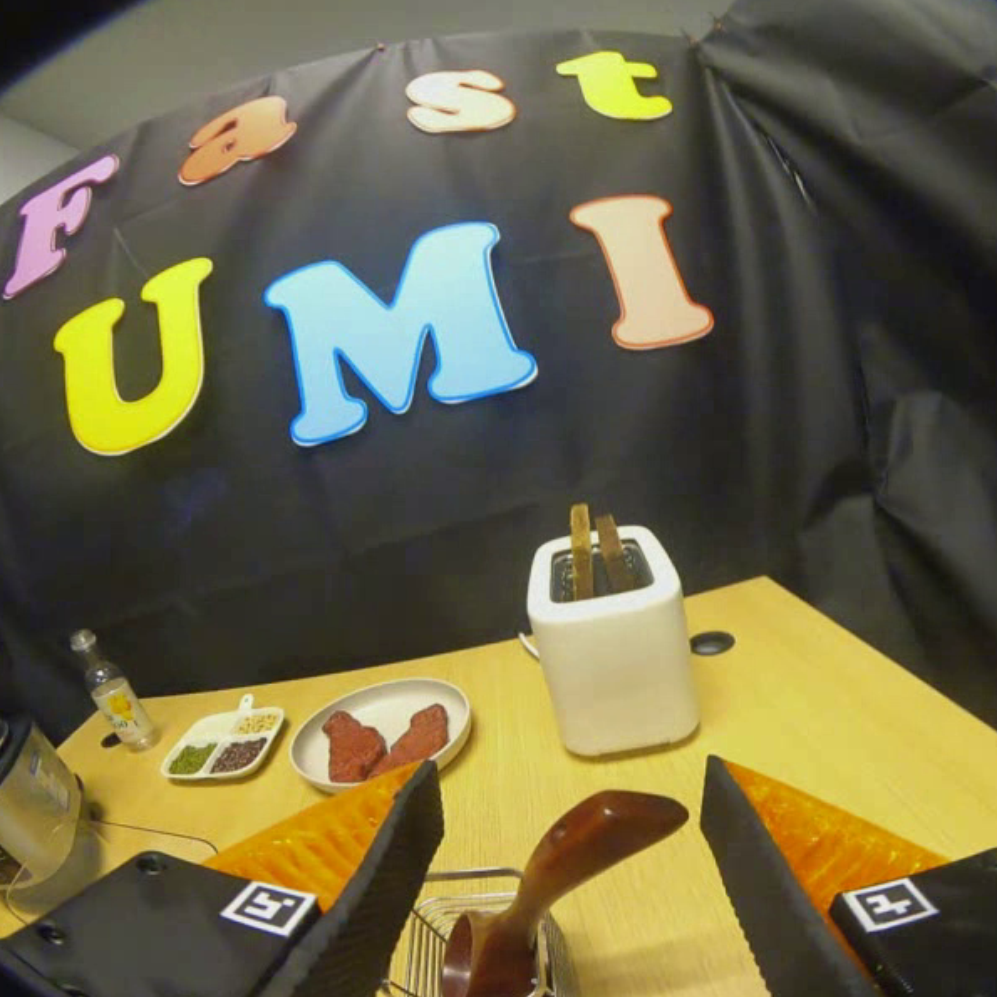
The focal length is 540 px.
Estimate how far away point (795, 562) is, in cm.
80.2
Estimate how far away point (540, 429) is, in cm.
72.3
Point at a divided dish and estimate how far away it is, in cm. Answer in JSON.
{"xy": [216, 749], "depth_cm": 49.0}
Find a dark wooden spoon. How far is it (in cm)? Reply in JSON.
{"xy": [568, 870], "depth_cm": 13.2}
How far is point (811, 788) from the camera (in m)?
0.322
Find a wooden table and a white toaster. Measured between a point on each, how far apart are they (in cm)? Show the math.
Wooden table: at (919, 754), depth ≈ 31.1 cm
White toaster: at (610, 645), depth ≈ 38.1 cm
Offset in the image plane ≈ 25.1 cm
Depth offset = 38.1 - 31.1 = 7.0 cm
Distance = √(offset in the image plane² + depth offset²) = √(25.1² + 7.0²) = 26.1 cm
